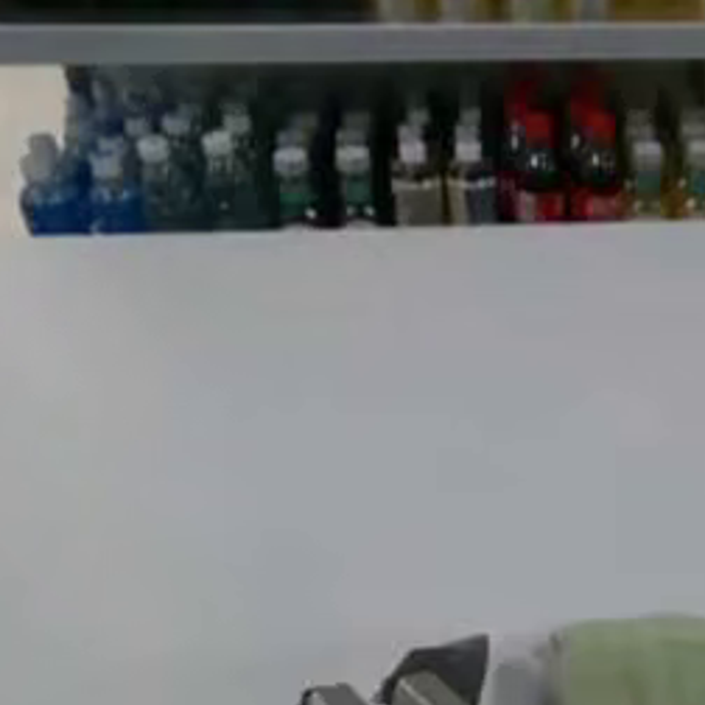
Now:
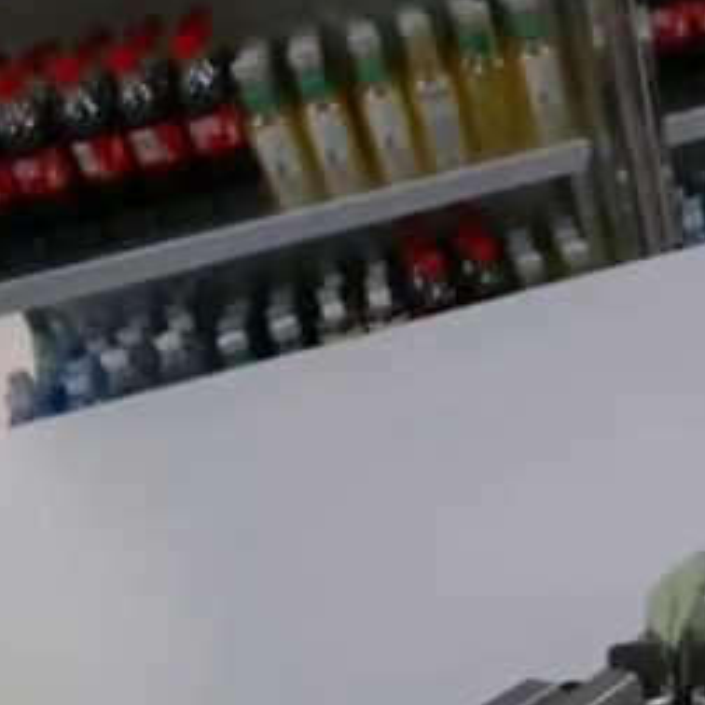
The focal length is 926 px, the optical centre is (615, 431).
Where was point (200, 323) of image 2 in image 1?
[257, 128]
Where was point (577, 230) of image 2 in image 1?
out of view
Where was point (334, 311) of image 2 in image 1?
[412, 154]
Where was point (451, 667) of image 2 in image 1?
out of view
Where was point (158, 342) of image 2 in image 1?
[206, 140]
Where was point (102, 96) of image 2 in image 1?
out of view
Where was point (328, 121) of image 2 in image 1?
out of view
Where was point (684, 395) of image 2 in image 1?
out of view
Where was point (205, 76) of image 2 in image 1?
out of view
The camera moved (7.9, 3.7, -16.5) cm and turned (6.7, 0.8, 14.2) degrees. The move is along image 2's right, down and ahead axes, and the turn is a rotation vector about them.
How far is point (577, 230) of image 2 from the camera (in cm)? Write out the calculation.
In image 1: out of view, so can't triangulate
Estimated depth: about 138.9 cm
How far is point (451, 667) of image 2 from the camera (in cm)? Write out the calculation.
In image 1: out of view, so can't triangulate
Estimated depth: about 32.9 cm
